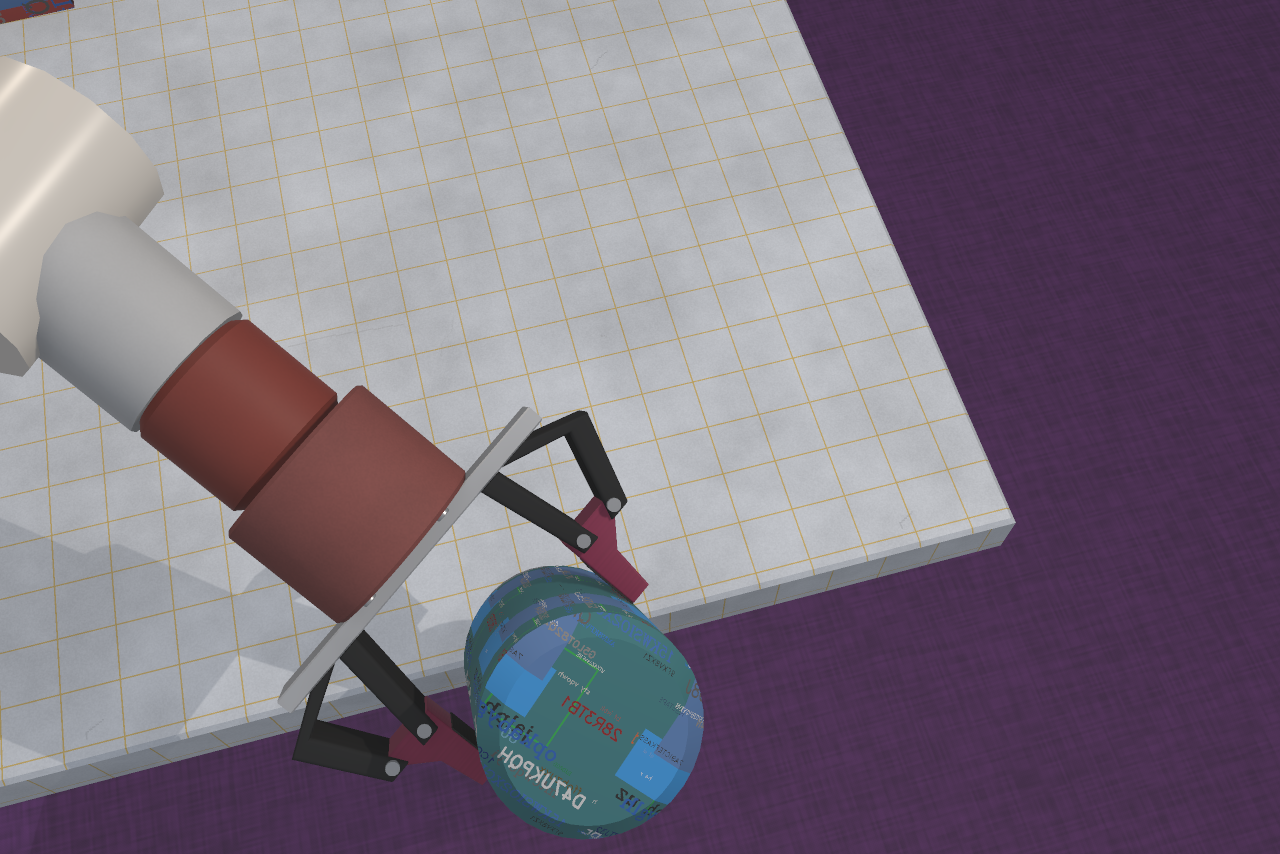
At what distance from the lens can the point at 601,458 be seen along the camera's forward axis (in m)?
0.397

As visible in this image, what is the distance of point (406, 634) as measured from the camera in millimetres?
510

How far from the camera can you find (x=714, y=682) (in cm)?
120.1

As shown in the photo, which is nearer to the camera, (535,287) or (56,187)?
(56,187)

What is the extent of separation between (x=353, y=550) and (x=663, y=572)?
183 mm

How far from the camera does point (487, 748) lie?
351mm

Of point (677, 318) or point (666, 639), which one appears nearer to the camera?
point (666, 639)

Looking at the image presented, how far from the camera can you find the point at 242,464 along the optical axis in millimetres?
367

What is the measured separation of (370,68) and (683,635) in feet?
2.356

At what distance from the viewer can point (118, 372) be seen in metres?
0.361

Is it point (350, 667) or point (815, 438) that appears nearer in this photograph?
point (350, 667)

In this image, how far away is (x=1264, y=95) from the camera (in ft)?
5.018

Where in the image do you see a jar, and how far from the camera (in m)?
(579, 704), 0.352 m

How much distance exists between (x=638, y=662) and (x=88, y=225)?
0.203m

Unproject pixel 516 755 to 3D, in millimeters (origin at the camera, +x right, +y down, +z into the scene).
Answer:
(-35, 92, 349)

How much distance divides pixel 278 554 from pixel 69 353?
8.3cm

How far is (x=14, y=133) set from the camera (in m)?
0.351

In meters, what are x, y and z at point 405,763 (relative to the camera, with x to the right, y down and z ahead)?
(-0.073, 0.105, 0.390)
